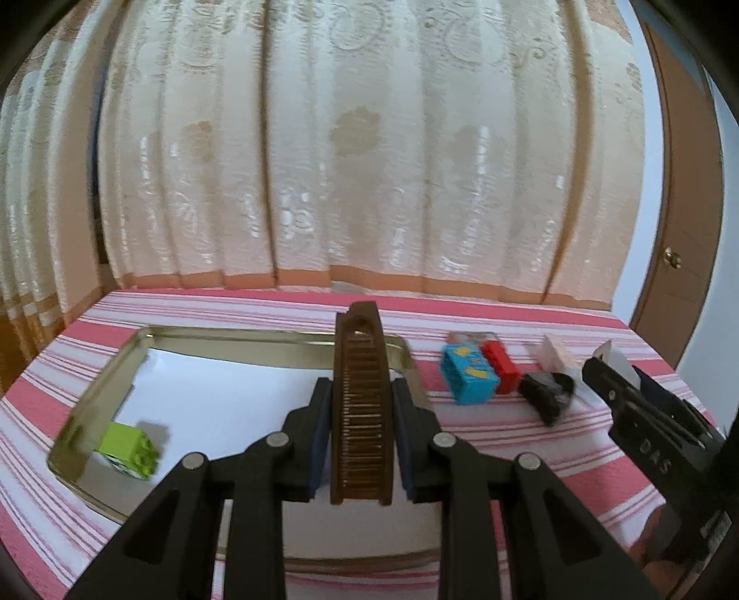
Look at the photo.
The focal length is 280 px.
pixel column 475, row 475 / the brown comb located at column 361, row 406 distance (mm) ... 53
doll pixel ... Doll not visible.
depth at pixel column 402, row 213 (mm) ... 407
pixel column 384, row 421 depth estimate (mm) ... 99
